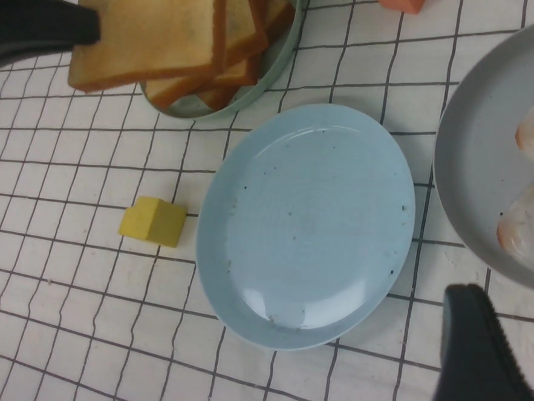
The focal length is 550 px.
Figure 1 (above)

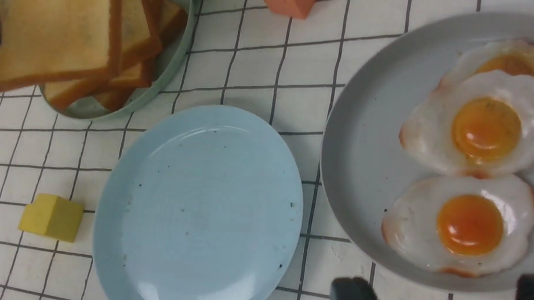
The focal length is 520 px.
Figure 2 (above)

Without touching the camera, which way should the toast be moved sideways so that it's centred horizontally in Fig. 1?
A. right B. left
A

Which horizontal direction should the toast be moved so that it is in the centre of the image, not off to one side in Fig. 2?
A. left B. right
B

